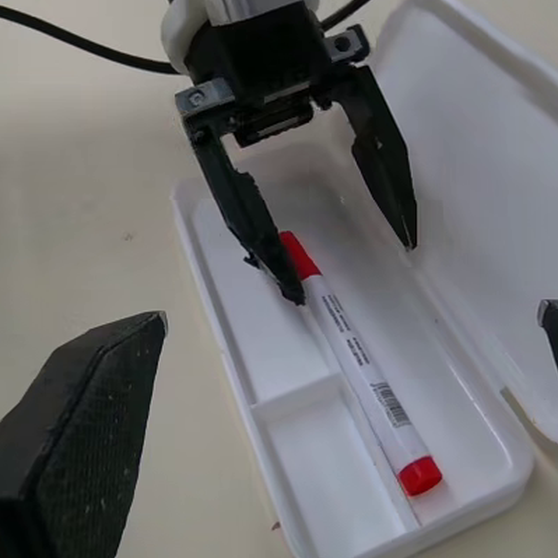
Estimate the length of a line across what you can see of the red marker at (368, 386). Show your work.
Physical span ≈ 12.3 cm
Endpoints: (281, 234), (427, 490)
Span in pixels = √((427 - 281)² + (490 - 234)²) = 295 px
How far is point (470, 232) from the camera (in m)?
0.224
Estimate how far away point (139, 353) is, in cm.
8.8
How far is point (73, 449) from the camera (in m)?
0.064
